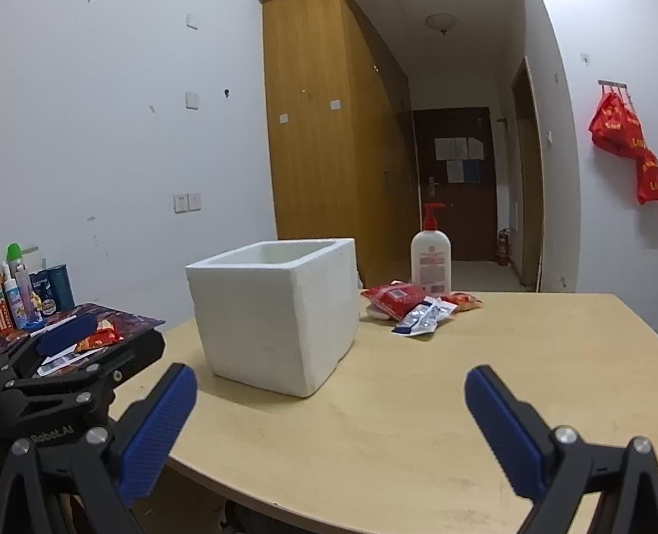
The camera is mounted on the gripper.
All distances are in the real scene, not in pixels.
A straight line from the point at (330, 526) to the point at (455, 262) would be 4.28 m long.
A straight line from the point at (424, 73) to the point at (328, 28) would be 2.61 m long.
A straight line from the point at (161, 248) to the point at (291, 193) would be 0.98 m long.
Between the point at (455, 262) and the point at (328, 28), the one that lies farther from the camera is the point at (455, 262).
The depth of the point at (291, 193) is 2.04 m.
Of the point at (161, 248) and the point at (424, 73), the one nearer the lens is the point at (161, 248).
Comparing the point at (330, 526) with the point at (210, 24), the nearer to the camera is the point at (330, 526).
